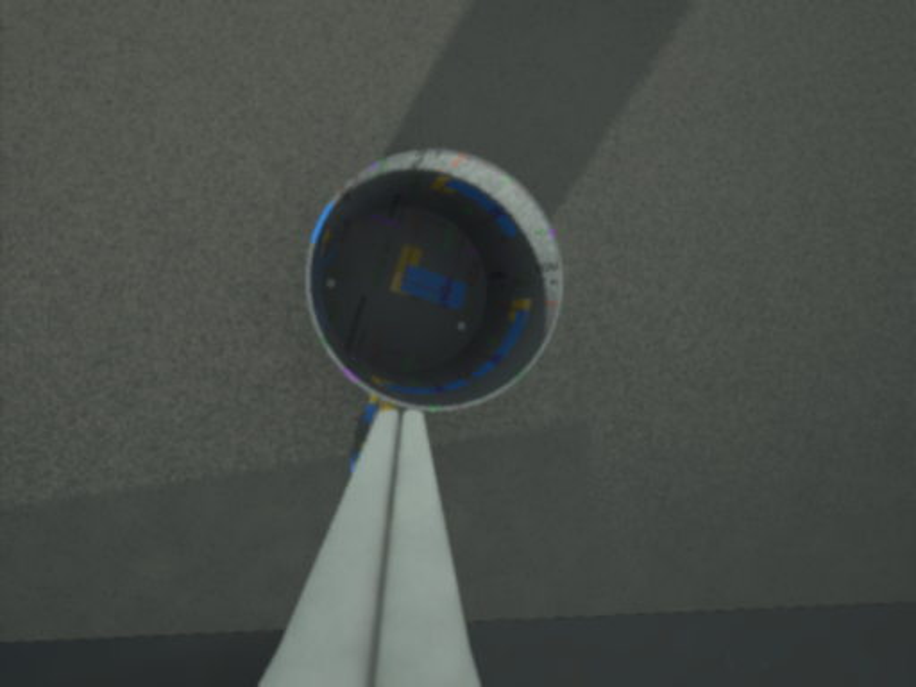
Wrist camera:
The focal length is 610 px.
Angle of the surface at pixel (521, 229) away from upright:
1°
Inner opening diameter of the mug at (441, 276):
7.3 cm
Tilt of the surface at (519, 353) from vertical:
1°
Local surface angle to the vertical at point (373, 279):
90°
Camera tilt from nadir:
12°
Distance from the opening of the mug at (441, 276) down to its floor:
8.3 cm
